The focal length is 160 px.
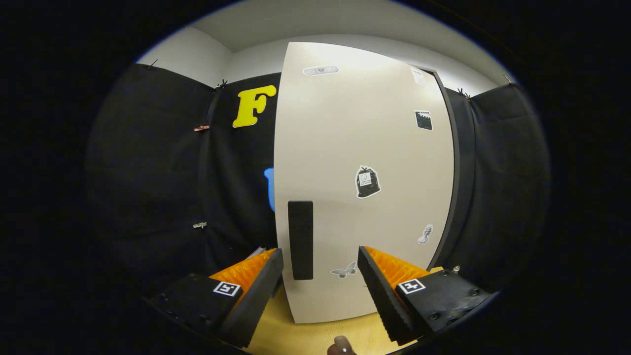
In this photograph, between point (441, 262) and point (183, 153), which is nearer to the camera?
point (183, 153)

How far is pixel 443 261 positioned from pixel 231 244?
1455 millimetres

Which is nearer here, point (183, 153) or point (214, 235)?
point (183, 153)

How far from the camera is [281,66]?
75.4 centimetres

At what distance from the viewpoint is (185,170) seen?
675 millimetres

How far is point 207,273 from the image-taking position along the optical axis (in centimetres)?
71.6

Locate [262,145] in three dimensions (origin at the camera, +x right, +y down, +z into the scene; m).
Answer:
(-0.300, -0.231, 0.793)

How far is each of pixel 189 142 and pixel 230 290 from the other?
101.5 centimetres

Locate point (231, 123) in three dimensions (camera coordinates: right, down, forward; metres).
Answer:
(-0.529, -0.418, 0.799)

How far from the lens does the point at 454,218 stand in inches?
28.37

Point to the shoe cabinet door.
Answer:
[365,187]

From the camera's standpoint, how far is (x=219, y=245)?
829 millimetres

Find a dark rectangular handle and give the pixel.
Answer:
(301, 240)

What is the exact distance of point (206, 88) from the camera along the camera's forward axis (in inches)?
28.49

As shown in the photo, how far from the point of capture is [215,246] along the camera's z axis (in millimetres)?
816

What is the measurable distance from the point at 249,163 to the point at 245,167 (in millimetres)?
35

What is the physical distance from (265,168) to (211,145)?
427 mm

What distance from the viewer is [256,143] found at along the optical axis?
795 millimetres

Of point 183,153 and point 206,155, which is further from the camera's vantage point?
point 206,155
